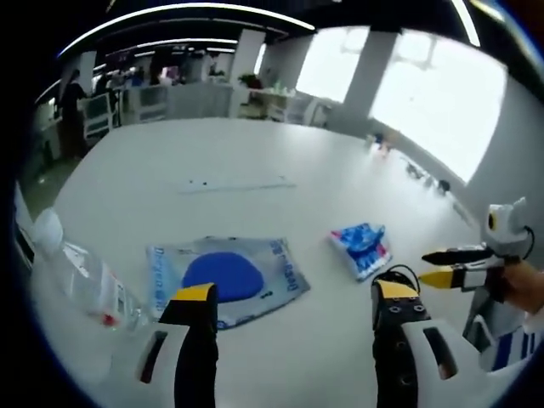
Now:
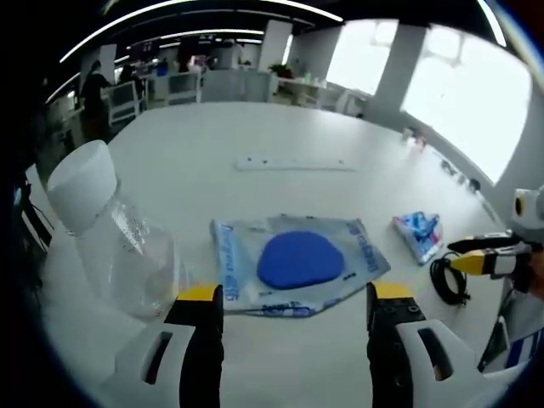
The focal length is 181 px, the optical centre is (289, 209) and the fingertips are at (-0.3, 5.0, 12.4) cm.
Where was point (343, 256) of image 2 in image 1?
[262, 275]
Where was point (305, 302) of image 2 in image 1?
[221, 316]
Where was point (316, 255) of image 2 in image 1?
[234, 274]
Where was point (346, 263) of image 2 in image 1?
[264, 282]
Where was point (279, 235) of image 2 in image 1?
[202, 255]
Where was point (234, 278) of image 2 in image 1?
[162, 293]
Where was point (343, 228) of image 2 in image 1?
[266, 247]
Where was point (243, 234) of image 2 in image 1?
[173, 255]
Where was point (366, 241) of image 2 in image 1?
[287, 261]
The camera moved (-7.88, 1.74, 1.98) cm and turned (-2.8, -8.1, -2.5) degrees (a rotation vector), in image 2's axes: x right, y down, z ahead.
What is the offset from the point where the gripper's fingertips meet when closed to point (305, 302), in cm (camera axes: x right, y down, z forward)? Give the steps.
In image 1: (221, 316)
Lens distortion: too large to triangulate
Depth by eye ≈ 17.6 cm
Right of the camera ≈ 1.7 cm
Down from the camera ≈ 10.0 cm
From the fingertips = (right, down, depth) − fingertips = (1.7, 10.0, 17.6) − (-0.3, 5.0, 12.4) = (2.0, 5.0, 5.2) cm
Is that point where the fingertips would close? no
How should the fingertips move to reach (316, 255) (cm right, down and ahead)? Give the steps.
In image 1: (234, 274)
Lens distortion: too large to triangulate
Depth by eye ≈ 21.9 cm
Right of the camera ≈ 3.4 cm
Down from the camera ≈ 5.7 cm
From the fingertips = (right, down, depth) − fingertips = (3.4, 5.7, 21.9) − (-0.3, 5.0, 12.4) = (3.7, 0.7, 9.5) cm
Is that point where the fingertips would close? no
